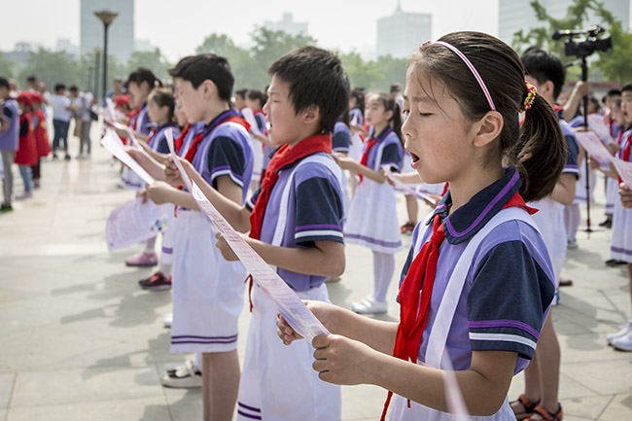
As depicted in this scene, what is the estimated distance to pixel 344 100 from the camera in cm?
251

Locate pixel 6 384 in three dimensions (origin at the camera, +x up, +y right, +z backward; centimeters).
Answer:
(-102, -182, -384)

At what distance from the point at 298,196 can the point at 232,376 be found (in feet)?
4.02

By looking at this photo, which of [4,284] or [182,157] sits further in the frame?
[4,284]

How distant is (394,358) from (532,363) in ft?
7.34

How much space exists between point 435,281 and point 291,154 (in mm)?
1044

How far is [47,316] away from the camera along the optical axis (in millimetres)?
5176

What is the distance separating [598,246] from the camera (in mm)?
8070

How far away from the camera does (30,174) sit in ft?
40.9

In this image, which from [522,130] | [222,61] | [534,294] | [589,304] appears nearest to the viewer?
[534,294]

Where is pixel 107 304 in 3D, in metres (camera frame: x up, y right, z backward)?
(-0.80, -1.76, -5.53)

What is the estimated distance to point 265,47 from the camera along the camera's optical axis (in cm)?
7406

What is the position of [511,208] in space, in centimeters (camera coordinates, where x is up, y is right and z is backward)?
(0, 42, -141)

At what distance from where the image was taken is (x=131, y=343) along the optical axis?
462 cm

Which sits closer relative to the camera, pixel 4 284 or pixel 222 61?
pixel 222 61

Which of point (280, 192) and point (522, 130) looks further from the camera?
point (280, 192)

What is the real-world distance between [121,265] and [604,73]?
1194 inches

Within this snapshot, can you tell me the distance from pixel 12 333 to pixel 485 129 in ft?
14.2

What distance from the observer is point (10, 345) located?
449 centimetres

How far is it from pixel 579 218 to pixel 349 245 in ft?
9.18

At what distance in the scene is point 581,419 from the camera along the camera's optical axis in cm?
349

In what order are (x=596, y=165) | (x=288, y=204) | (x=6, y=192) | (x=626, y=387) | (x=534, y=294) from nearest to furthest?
(x=534, y=294) → (x=288, y=204) → (x=626, y=387) → (x=596, y=165) → (x=6, y=192)

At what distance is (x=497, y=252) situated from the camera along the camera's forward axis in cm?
132
